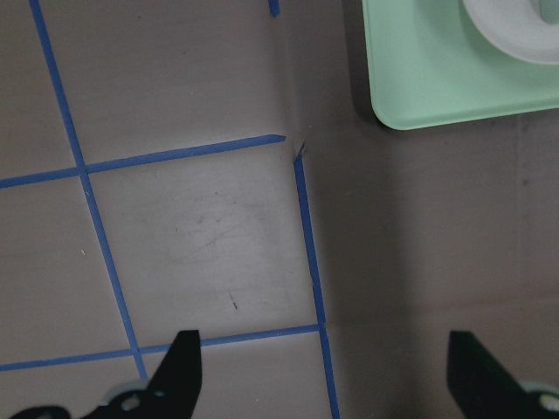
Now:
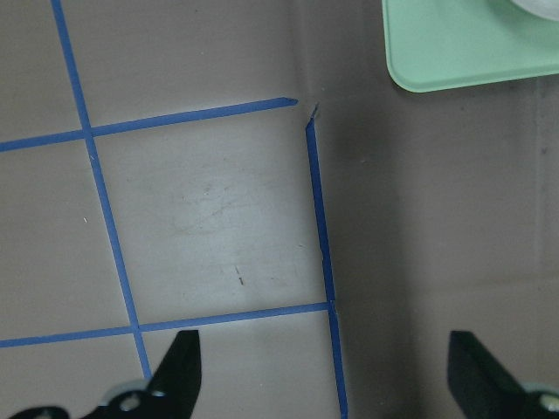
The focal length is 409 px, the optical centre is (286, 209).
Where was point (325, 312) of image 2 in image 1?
[316, 333]
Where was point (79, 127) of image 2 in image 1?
[74, 165]
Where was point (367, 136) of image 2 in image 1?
[353, 170]
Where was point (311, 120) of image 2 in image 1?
[299, 155]
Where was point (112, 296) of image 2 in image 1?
[112, 322]
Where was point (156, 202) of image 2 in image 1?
[151, 234]
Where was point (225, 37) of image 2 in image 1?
[214, 78]
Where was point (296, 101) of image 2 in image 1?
[284, 138]
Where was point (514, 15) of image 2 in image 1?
[495, 52]
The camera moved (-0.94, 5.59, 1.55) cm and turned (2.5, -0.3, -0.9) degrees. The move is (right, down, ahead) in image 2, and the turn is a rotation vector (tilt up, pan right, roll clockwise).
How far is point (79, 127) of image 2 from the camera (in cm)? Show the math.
In image 1: (74, 165)
Lens distortion: small
Corrected for the turn = (74, 165) rotated by (-2.5, 0.3, 0.9) degrees = (78, 180)
Shift in y = 180 - 127 = 53 px
Pixels from centre = 180 - 209 = -29 px
Depth = (focal length * move down - pixels from centre * move ahead) / shift = (409 * 5.59 - (-29) * 1.55) / 53 = (2286.31 - (-44.95)) / 53 = 2331.26 / 53 = 44.0 cm
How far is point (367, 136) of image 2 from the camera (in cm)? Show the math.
In image 1: (353, 170)
Lens distortion: small
Corrected for the turn = (353, 170) rotated by (-2.5, 0.3, 0.9) degrees = (355, 189)
Shift in y = 189 - 136 = 53 px
Pixels from centre = 189 - 209 = -20 px
Depth = (focal length * move down - pixels from centre * move ahead) / shift = (409 * 5.59 - (-20) * 1.55) / 53 = (2286.31 - (-31)) / 53 = 2317.31 / 53 = 43.7 cm
